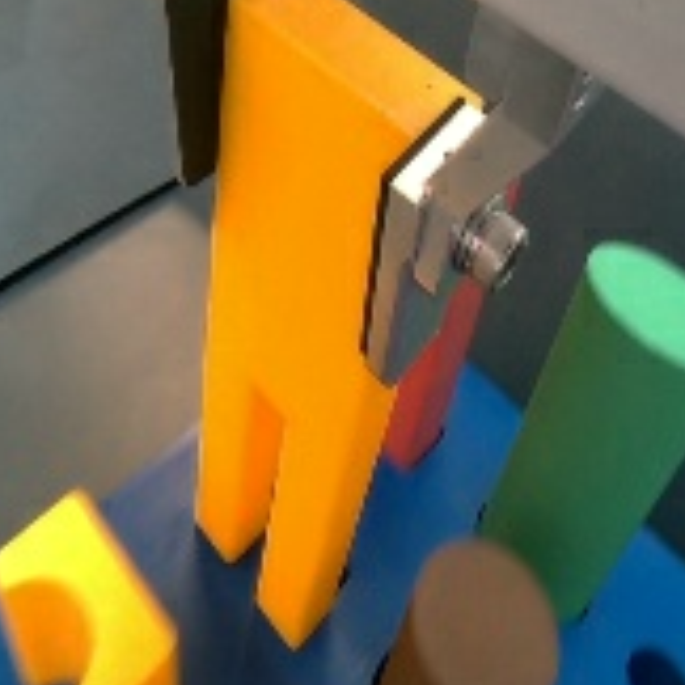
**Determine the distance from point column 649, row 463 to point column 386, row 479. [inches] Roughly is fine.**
4 inches

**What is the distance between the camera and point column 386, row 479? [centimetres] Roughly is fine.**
27 centimetres

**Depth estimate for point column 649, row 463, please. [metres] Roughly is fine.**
0.20 metres

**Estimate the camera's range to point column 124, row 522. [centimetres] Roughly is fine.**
24 centimetres

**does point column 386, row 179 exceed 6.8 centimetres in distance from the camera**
yes

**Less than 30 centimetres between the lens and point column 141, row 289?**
no

